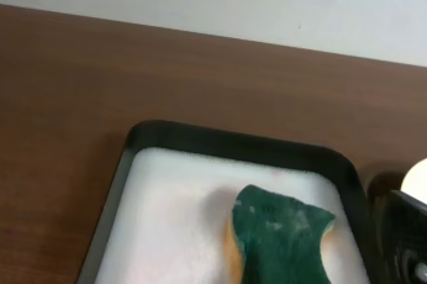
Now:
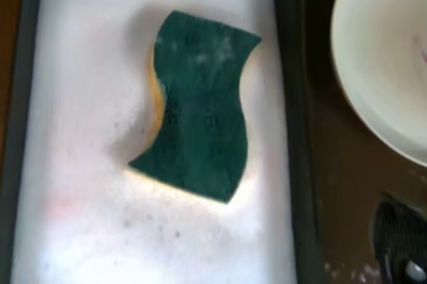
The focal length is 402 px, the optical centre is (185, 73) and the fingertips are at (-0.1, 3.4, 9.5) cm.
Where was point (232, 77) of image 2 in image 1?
[311, 245]
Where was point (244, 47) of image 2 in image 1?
[320, 220]
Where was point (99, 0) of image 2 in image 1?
[180, 179]
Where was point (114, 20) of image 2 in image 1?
[192, 196]
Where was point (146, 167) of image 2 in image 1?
out of view
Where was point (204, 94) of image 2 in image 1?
[284, 259]
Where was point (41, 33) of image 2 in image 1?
[126, 196]
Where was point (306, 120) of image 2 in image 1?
out of view
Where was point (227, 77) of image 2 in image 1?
[306, 245]
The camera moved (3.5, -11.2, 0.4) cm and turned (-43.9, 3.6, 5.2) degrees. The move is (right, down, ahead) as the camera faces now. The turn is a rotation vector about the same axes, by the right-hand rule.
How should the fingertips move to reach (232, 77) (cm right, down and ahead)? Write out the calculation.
Same point in image 1: (311, 245)
Lens distortion: small
Corrected for the turn = (311, 245) rotated by (43.9, -3.6, -5.2) degrees = (282, -90)
Parallax in y = -90 − 77 = -167 px
Pixels from centre = -90 − 73 = -163 px
Depth = (focal length × move down − pixels from centre × move ahead) ÷ parallax = (402 × (-11.2) − (-163) × 0.4) ÷ (-167) = (-4502.4 − (-65.2)) ÷ (-167) = -4437.2 ÷ (-167) = 26.6 cm
Right of the camera = (x − centre x) × depth ÷ focal length = (232 − 185) × 26.6 ÷ 402 = 3.1 cm
Down from the camera = (y − centre y) × depth ÷ focal length = (77 − 73) × 26.6 ÷ 402 = 0.3 cm
Offset = (right, down, depth) − fingertips = (3.1, 0.3, 26.6) − (-0.1, 3.4, 9.5) = (3.2, -3.1, 17.1) cm
Would closing now pinch that exact spot? no
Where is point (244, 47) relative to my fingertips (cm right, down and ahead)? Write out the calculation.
Same point in image 1: (320, 220)
Lens distortion: small
Corrected for the turn = (320, 220) rotated by (43.9, -3.6, -5.2) degrees = (294, -116)
Parallax in y = -116 − 47 = -163 px
Pixels from centre = -116 − 73 = -189 px
Depth = (focal length × move down − pixels from centre × move ahead) ÷ parallax = (402 × (-11.2) − (-189) × 0.4) ÷ (-163) = (-4502.4 − (-75.6)) ÷ (-163) = -4426.8 ÷ (-163) = 27.2 cm
Right of the camera = (x − centre x) × depth ÷ focal length = (244 − 185) × 27.2 ÷ 402 = 4.0 cm
Down from the camera = (y − centre y) × depth ÷ focal length = (47 − 73) × 27.2 ÷ 402 = -1.8 cm
Offset = (right, down, depth) − fingertips = (4.0, -1.8, 27.2) − (-0.1, 3.4, 9.5) = (4.1, -5.2, 17.7) cm
Would closing now pinch that exact spot? no
